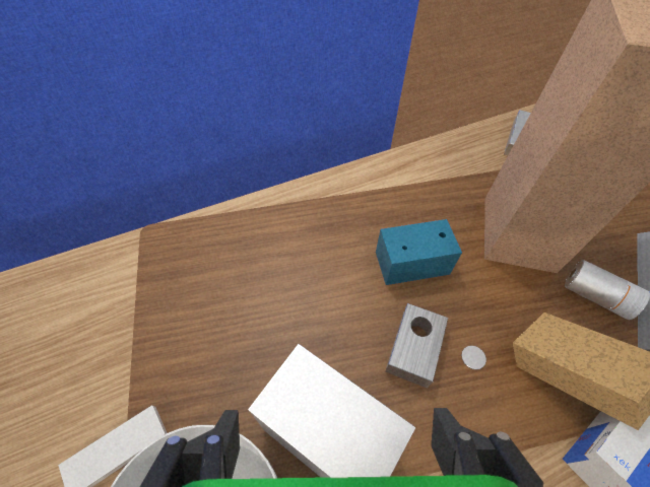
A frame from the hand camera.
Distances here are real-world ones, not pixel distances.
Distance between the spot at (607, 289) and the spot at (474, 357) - 5.7 inches
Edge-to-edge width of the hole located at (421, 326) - 0.8 inches
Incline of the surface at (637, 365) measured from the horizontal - 35 degrees
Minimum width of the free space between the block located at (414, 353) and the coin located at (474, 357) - 0.9 inches
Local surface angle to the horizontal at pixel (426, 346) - 0 degrees
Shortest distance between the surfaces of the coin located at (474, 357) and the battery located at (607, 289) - 4.5 inches
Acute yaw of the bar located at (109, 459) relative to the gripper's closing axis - 35 degrees
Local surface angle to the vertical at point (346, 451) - 90 degrees
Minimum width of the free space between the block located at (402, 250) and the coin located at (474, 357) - 3.1 inches
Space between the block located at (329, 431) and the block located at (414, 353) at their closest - 1.8 inches
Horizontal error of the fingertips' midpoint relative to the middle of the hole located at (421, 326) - 5.4 inches
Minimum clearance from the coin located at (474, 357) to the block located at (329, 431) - 3.8 inches
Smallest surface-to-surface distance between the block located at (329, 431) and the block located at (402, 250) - 4.9 inches
